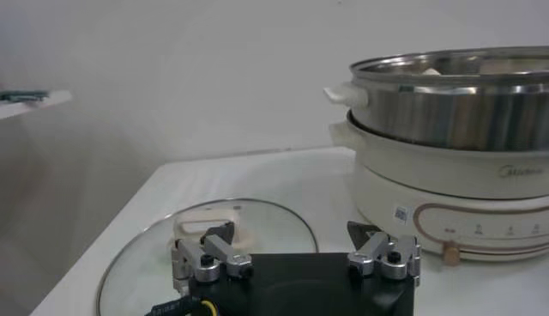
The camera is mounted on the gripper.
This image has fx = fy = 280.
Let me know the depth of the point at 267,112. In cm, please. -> 67.8 centimetres
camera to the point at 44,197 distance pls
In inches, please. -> 29.2 inches
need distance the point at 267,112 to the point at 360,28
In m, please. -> 0.276 metres
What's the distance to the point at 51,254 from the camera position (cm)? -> 80.9 centimetres
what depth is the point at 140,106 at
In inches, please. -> 26.1 inches
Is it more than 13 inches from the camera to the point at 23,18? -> Yes
